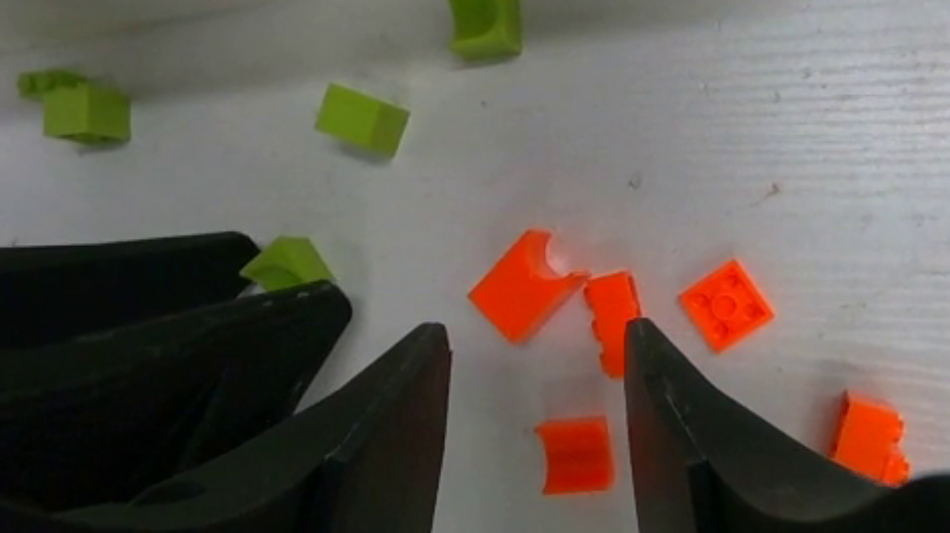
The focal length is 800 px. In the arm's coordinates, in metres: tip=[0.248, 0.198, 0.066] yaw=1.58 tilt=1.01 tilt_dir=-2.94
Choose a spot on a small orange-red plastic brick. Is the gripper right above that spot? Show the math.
Small orange-red plastic brick: pixel (727, 308)
Spot straight below the gripper: (596, 333)
Error right in the picture ≈ 0.031 m
Error up in the picture ≈ 0.006 m
Picture right, in the arm's axes = (cos(yaw), sin(yaw)) = (cos(1.58), sin(1.58)) = (-0.009, 1.000)
Picture up, in the arm's axes = (-sin(yaw), cos(yaw)) = (-1.000, -0.009)
Move = error right × picture right + error up × picture up = 0.031 × (-0.009, 1.000) + 0.006 × (-1.000, -0.009) = (-0.006, 0.031) m
Goal = tip + move = (0.248, 0.198) + (-0.006, 0.031) = (0.242, 0.229) m
Distance to move = √((-0.006)² + 0.031²) = 0.032 m
Lined up (within 0.02 m)? 0.032 ≥ 0.02, so no
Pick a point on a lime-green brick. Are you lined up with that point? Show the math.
Lime-green brick: pixel (361, 119)
Spot straight below the gripper: (596, 333)
Error right in the picture ≈ -0.056 m
Error up in the picture ≈ 0.053 m
Picture right, in the arm's axes = (cos(yaw), sin(yaw)) = (cos(1.58), sin(1.58)) = (-0.009, 1.000)
Picture up, in the arm's axes = (-sin(yaw), cos(yaw)) = (-1.000, -0.009)
Move = error right × picture right + error up × picture up = -0.056 × (-0.009, 1.000) + 0.053 × (-1.000, -0.009) = (-0.052, -0.056) m
Goal = tip + move = (0.248, 0.198) + (-0.052, -0.056) = (0.196, 0.142) m
Distance to move = √((-0.052)² + (-0.056)²) = 0.076 m
Lined up (within 0.02 m)? 0.076 ≥ 0.02, so no
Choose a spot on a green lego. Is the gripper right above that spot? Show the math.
Green lego: pixel (486, 7)
Spot straight below the gripper: (596, 333)
Error right in the picture ≈ -0.024 m
Error up in the picture ≈ 0.079 m
Picture right, in the arm's axes = (cos(yaw), sin(yaw)) = (cos(1.58), sin(1.58)) = (-0.009, 1.000)
Picture up, in the arm's axes = (-sin(yaw), cos(yaw)) = (-1.000, -0.009)
Move = error right × picture right + error up × picture up = -0.024 × (-0.009, 1.000) + 0.079 × (-1.000, -0.009) = (-0.079, -0.025) m
Goal = tip + move = (0.248, 0.198) + (-0.079, -0.025) = (0.169, 0.173) m
Distance to move = √((-0.079)² + (-0.025)²) = 0.083 m
Lined up (within 0.02 m)? 0.083 ≥ 0.02, so no
